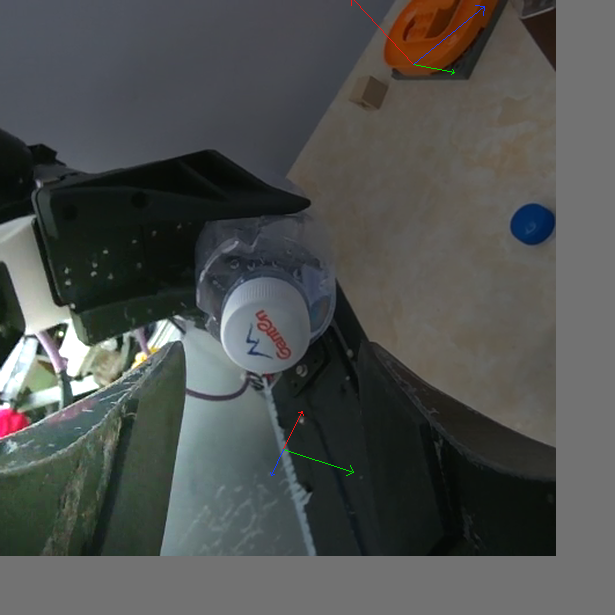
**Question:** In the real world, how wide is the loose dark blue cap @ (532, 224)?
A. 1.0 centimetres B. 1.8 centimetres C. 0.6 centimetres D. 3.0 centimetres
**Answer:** D

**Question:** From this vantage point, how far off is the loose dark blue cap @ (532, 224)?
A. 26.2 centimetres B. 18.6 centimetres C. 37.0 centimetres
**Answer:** C

